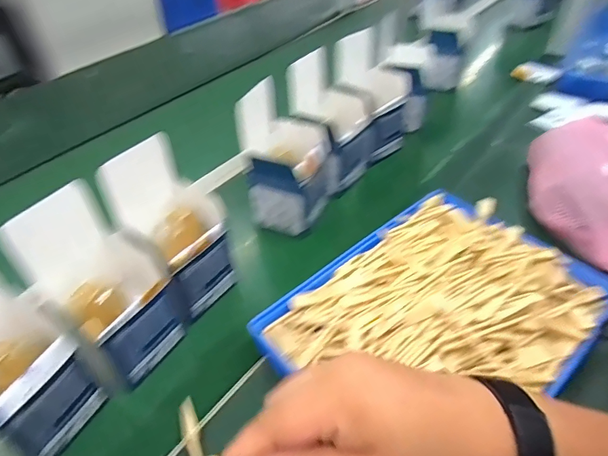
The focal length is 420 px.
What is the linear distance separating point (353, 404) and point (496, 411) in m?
0.078

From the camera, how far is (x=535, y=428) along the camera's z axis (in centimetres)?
22.4

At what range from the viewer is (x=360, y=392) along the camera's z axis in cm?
21.2

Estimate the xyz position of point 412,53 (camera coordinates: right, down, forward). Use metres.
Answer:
(0.207, -0.335, 0.821)

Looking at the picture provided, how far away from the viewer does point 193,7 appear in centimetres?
232.5

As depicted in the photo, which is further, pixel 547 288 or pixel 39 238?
pixel 547 288

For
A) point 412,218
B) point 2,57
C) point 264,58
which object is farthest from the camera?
point 2,57

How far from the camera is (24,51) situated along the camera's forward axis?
1892 millimetres

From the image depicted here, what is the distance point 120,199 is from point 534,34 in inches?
47.10

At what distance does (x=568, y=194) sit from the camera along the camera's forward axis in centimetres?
55.6

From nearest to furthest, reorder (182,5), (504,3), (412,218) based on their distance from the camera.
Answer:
(412,218) < (504,3) < (182,5)

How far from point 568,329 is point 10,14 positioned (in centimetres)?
233.1

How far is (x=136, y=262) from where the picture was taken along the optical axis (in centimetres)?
44.2

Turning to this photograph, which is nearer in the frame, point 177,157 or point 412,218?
point 412,218

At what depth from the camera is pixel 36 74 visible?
6.373 feet

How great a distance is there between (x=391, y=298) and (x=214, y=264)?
0.647 ft

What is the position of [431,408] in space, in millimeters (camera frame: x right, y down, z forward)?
(64, 91, 216)

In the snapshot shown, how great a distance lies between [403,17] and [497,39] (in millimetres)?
298

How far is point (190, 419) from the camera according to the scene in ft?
1.259

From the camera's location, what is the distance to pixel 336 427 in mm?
210

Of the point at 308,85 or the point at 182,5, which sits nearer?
the point at 308,85

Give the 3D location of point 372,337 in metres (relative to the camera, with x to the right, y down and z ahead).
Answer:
(0.067, 0.107, 0.416)

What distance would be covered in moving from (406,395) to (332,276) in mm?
272
